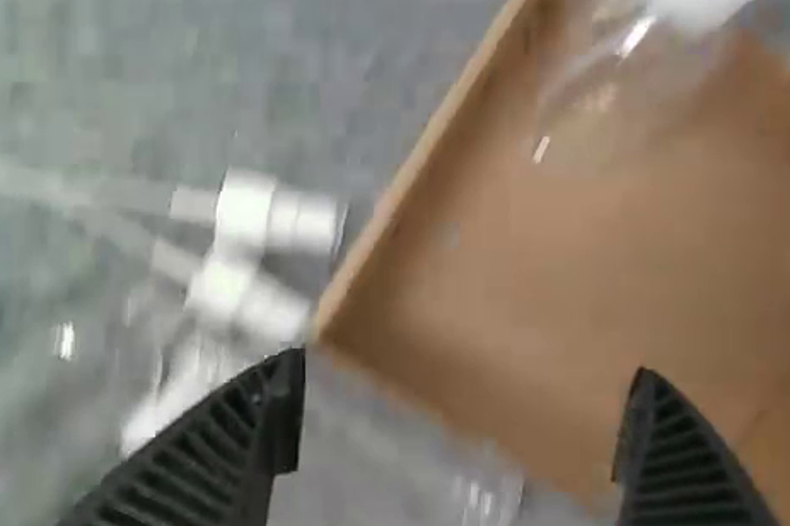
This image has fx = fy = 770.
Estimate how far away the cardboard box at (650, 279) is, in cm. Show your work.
True size ~ 19.4 cm
Edges: (544, 480), (771, 54)
Apparent size = sqrt((771 - 544)**2 + (480 - 54)**2) = 483 px
Depth = focal length * true size / apparent size = 770 * 19.4 / 483 = 30.9 cm
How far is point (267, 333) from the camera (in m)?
0.313
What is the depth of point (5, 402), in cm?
31.7
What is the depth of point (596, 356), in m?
0.334
